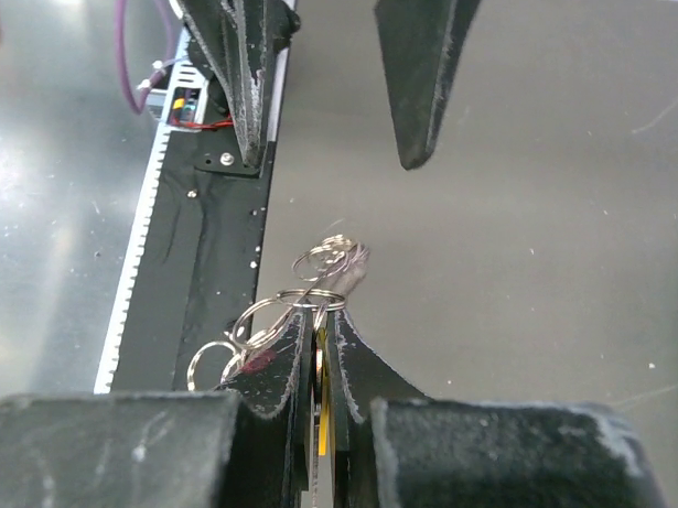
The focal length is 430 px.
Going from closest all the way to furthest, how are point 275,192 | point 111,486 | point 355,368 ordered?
point 111,486
point 355,368
point 275,192

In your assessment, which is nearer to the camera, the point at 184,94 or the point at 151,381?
the point at 151,381

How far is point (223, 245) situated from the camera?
1.420 ft

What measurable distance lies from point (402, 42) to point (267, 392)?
0.427 feet

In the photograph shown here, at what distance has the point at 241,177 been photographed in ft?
1.506

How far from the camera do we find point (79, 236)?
422mm

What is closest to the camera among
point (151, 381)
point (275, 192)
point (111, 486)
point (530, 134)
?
point (111, 486)

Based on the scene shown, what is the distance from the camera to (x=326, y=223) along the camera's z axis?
0.453 metres

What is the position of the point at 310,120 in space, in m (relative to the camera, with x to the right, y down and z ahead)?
(-0.033, -0.153, 0.493)

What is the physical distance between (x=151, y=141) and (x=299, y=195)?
0.171 metres

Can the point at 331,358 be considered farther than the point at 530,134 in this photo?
No

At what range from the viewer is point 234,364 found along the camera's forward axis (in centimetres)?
39.5

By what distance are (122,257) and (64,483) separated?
434 millimetres

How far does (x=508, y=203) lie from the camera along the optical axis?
0.480 m

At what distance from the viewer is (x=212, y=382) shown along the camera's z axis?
0.389 m

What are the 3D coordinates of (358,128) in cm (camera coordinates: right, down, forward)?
(2.3, -14.4, 49.5)

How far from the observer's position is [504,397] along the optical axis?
1.345 feet

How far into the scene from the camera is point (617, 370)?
16.87 inches

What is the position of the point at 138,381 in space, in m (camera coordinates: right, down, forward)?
(-0.179, 0.114, 0.381)

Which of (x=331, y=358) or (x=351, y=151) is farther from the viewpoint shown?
(x=351, y=151)

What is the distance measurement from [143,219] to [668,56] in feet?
2.266

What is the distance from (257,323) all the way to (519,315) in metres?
0.263

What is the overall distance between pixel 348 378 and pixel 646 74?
0.671m
